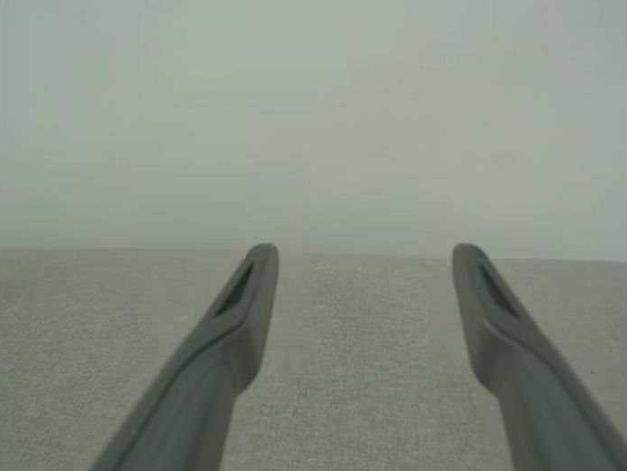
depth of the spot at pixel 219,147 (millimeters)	625
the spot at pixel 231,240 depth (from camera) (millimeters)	680
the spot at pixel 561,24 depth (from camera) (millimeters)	484
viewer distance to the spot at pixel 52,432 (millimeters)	274
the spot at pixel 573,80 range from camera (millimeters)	507
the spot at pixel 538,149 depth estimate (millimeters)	547
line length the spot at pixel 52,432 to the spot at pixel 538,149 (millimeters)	572
